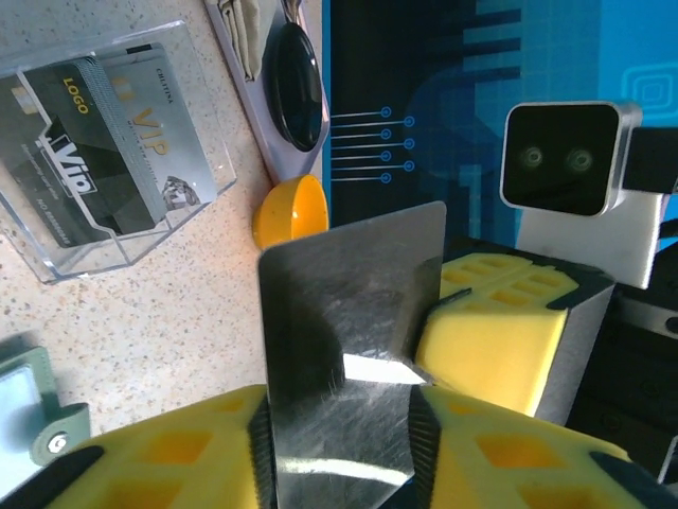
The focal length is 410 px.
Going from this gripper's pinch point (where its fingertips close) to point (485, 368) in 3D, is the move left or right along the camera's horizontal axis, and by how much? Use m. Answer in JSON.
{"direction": "right", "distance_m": 0.037}

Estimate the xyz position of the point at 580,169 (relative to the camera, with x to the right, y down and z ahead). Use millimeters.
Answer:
(88, -31, 149)

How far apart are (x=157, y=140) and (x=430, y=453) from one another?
0.744ft

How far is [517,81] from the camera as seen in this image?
0.639 metres

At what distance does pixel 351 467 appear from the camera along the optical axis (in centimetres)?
10.1

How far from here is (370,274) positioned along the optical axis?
0.090 meters

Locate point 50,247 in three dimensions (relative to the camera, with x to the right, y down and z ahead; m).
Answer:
(-0.157, -0.003, 0.222)

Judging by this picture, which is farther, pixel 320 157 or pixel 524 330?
pixel 320 157

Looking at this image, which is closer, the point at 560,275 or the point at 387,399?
the point at 387,399

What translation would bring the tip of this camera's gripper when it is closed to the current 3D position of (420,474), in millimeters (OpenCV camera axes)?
(16, 14, -4)

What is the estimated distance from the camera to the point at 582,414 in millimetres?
146

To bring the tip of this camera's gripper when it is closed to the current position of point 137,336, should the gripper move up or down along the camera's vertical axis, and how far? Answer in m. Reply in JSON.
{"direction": "down", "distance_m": 0.024}

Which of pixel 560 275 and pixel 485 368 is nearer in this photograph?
pixel 485 368

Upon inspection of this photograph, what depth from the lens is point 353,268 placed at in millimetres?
86

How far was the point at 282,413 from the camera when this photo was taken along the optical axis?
82mm

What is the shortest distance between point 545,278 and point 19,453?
0.254 metres

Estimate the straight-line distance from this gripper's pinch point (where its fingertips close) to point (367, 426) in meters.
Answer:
0.013

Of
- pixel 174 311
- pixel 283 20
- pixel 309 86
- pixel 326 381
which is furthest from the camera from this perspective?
pixel 309 86

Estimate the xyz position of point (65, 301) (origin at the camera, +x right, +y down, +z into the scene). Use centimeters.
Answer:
(-15.7, 2.7, 23.4)

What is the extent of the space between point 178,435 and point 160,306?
0.865ft

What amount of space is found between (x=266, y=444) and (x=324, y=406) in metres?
0.014

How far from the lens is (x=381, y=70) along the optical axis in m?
0.701

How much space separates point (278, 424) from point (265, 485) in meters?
0.014

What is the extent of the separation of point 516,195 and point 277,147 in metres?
0.358

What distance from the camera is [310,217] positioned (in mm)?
483

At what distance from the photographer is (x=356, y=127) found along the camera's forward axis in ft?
2.353

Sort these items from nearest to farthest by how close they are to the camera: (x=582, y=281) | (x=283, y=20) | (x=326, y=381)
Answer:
(x=326, y=381) < (x=582, y=281) < (x=283, y=20)
